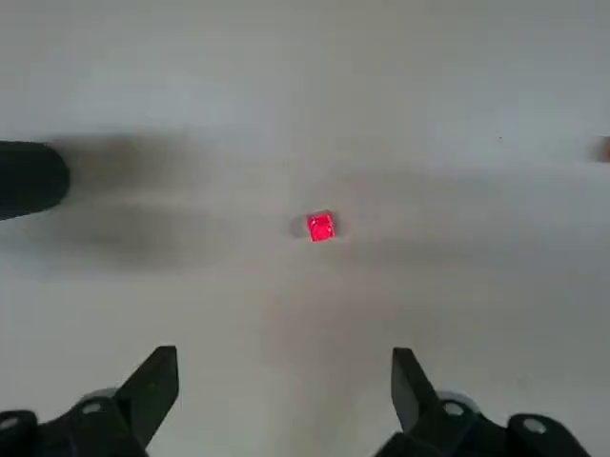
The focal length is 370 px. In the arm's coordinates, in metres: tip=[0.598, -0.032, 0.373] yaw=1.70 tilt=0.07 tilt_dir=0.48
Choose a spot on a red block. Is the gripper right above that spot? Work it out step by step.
Red block: pixel (320, 226)
Spot straight below the gripper: (299, 218)
Gap right in the image ~ 0.030 m
Gap up in the image ~ -0.005 m
Image right, in the arm's axes = (cos(yaw), sin(yaw)) = (cos(1.70), sin(1.70)) = (-0.129, 0.992)
Image up, in the arm's axes = (-sin(yaw), cos(yaw)) = (-0.992, -0.129)
Move = gap right * image right + gap up * image up = 0.030 * (-0.129, 0.992) + (-0.005) * (-0.992, -0.129) = (0.001, 0.030) m
Target = tip + move = (0.598, -0.032) + (0.001, 0.030) = (0.599, -0.002) m
Distance to move = sqrt(0.001**2 + 0.030**2) = 0.030 m
Lined up (within 0.02 m)? 0.030 >= 0.02, so no
